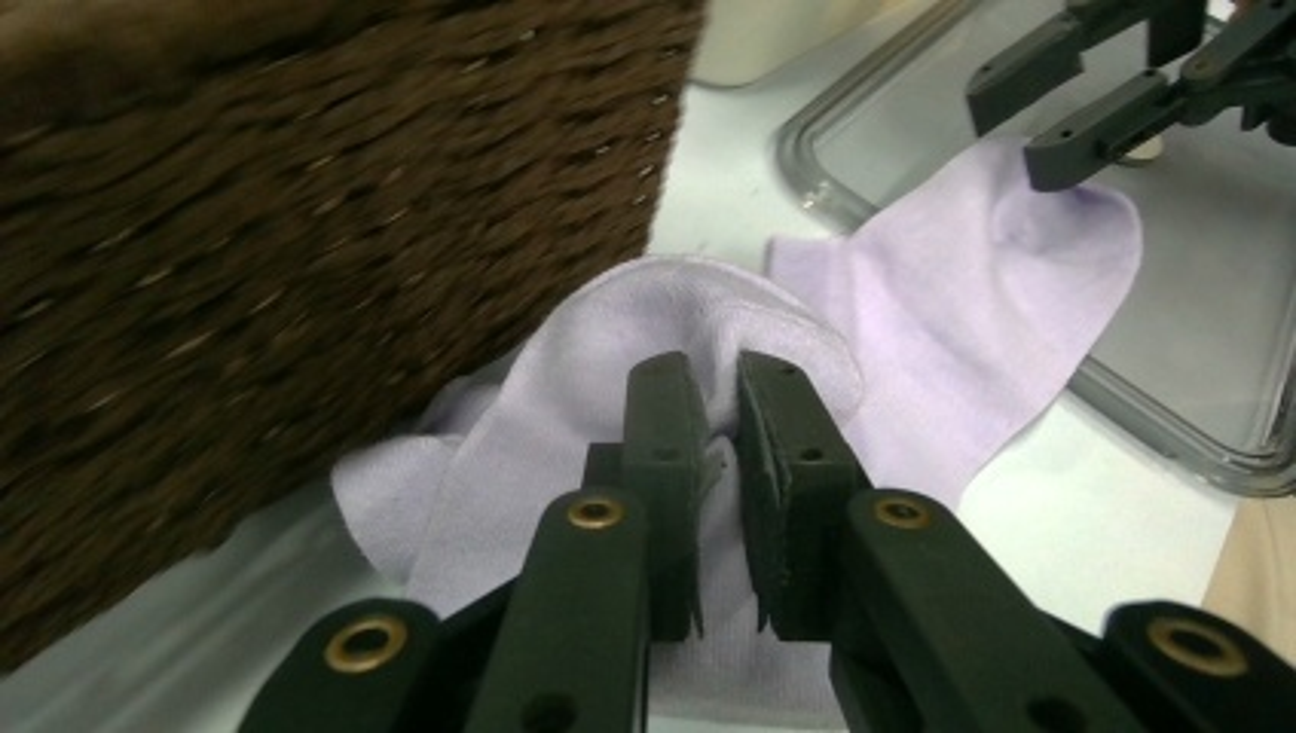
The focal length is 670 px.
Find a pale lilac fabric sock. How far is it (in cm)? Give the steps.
Pixel: (970, 291)
Opposite edges: (923, 185), (1035, 412)
Size in the image = √((1035 − 923)² + (412 − 185)²) = 253 px
True size ≈ 8.6 cm
Distance = focal length × true size ÷ size in the image = 670 × 8.6 ÷ 253 = 22.8 cm
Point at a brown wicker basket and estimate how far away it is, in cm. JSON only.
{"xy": [322, 184], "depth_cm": 10.0}
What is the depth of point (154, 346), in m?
0.098
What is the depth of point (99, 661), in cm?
13.3
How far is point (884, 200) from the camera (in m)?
0.245
